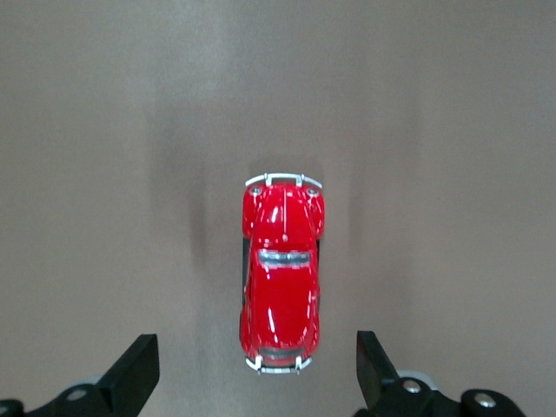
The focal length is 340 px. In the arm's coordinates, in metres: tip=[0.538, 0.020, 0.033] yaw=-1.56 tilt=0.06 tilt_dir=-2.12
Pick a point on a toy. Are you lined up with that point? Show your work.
Toy: pixel (280, 281)
Where the gripper would land: (259, 333)
Gap right in the picture: about 0.011 m
Gap up in the picture: about 0.027 m
Picture right, in the arm's axes = (cos(yaw), sin(yaw)) = (cos(-1.56), sin(-1.56)) = (0.011, -1.000)
Picture up, in the arm's axes = (-sin(yaw), cos(yaw)) = (1.000, 0.011)
Move = gap right * picture right + gap up * picture up = 0.011 * (0.011, -1.000) + 0.027 * (1.000, 0.011) = (0.027, -0.011) m
New position = tip + move = (0.538, 0.020) + (0.027, -0.011) = (0.565, 0.009) m
Length of the move = sqrt(0.027^2 + (-0.011)^2) = 0.029 m
Lined up (within 0.02 m)? 0.029 >= 0.02, so no
